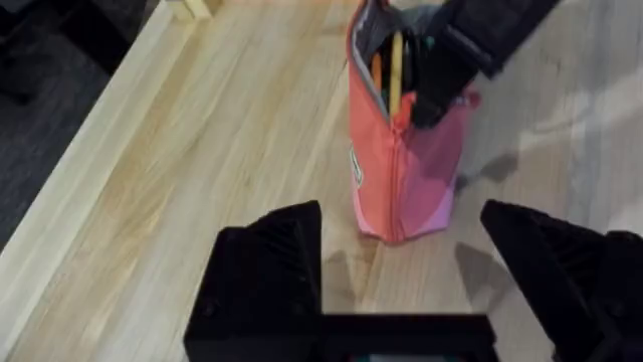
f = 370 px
For this image, determine the depth of pixel 465,158.
=> It's roughly 0.337 m from the lens.
how far away is pixel 440,169 from the camera in this shot
=> 0.286 m.
I need to know which is nearer the camera, pixel 461,30 or pixel 44,305.
=> It looks like pixel 461,30 is nearer.
Range to pixel 459,60?
=> Close to 0.173 m.
Does pixel 207,86 fall at a range of less than 0.3 m from the camera? Return a boolean.
=> False
depth of pixel 436,59
=> 0.180 m or so.
